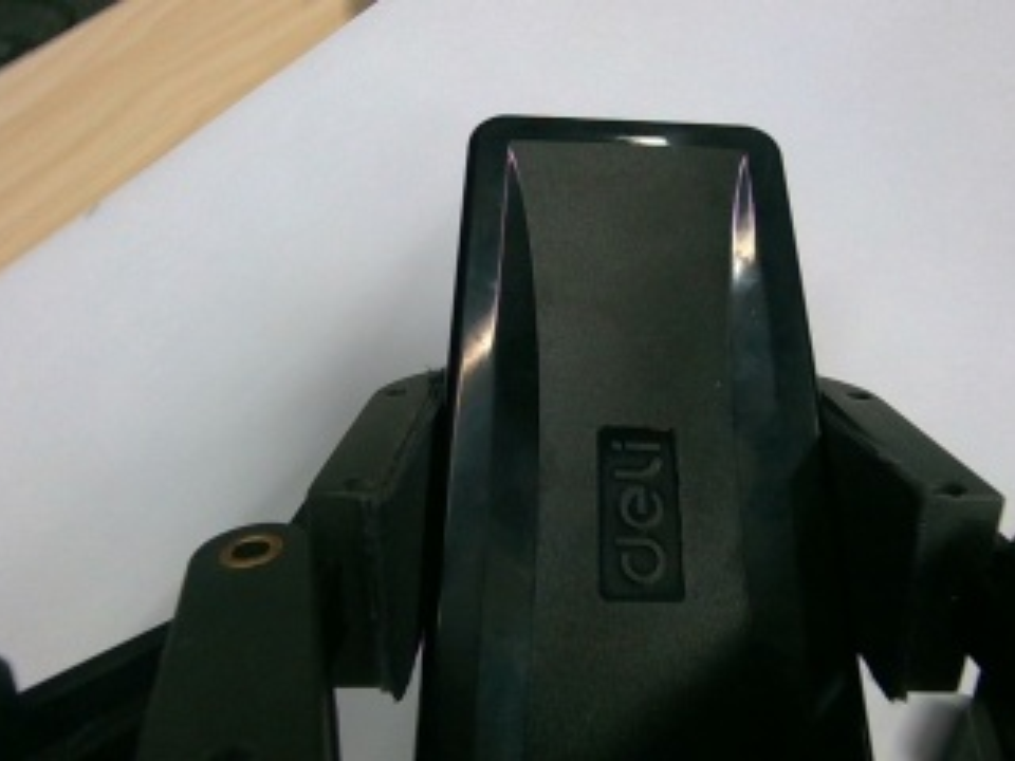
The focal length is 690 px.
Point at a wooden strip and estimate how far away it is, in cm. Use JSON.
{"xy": [42, 144], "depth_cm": 16.8}
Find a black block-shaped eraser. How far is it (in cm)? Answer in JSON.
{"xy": [623, 394], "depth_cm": 8.2}
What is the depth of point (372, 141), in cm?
20.4
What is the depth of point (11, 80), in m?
0.155
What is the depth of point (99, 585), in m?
0.141
